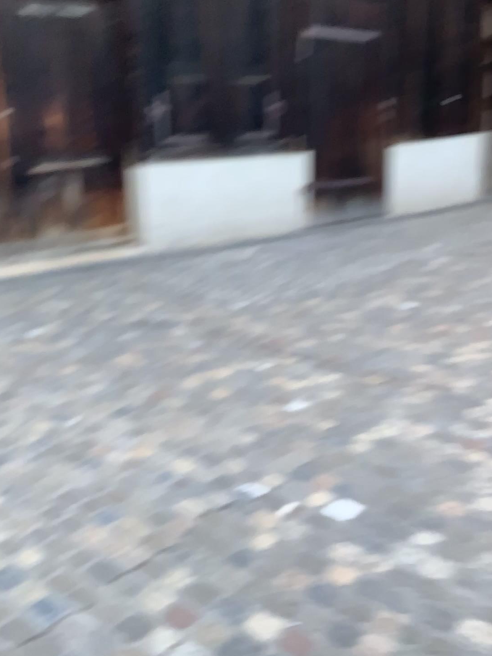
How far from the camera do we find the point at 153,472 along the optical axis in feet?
8.92

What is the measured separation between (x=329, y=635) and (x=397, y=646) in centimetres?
17

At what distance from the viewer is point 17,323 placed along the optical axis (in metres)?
4.63

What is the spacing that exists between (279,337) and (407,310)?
999 millimetres

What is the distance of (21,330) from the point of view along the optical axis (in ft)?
14.7

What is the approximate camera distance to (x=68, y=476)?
2.71 meters

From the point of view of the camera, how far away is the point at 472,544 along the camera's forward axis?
2235 mm

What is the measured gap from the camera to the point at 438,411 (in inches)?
124

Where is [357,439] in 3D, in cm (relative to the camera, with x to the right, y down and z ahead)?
(44, 44, 292)

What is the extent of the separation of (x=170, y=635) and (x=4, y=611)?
475mm

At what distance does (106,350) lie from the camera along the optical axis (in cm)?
405

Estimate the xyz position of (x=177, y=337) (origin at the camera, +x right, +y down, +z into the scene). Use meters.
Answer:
(-0.40, 0.05, 4.26)

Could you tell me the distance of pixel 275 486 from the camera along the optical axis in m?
2.59

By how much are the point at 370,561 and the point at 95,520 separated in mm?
892

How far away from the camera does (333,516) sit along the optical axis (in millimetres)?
2399

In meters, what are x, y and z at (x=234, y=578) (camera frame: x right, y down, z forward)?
(-0.03, 0.71, 2.13)
